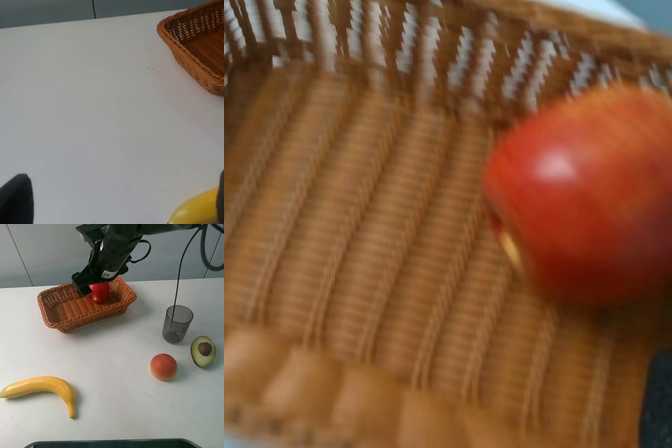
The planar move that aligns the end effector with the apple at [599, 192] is 72 mm right and 1 mm up.
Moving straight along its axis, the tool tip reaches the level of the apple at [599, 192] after 96 mm.
